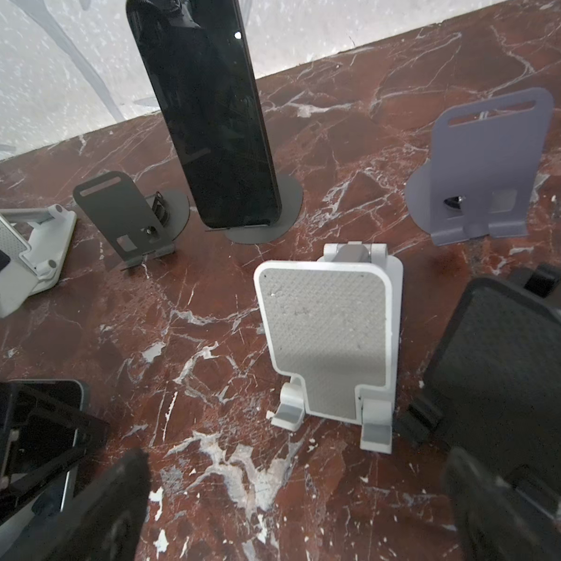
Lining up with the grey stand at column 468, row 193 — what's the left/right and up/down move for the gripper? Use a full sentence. Aligning the claw with the grey stand at column 468, row 193 in the gripper's own frame takes 11.5 cm right and 4.4 cm up.
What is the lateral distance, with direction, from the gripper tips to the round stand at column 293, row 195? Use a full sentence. Laterally, the round stand at column 293, row 195 lies away from the gripper tips by 0.4 cm right.
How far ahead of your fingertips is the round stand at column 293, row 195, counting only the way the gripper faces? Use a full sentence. To be level with the round stand at column 293, row 195, the gripper must still advance 24.5 cm.
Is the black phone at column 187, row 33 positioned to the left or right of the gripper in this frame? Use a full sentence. To bring the tool in line with the black phone, nudge it left.
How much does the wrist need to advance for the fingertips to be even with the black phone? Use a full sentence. The black phone lies ahead of the gripper tips, along the gripper axis, by 17.1 cm.
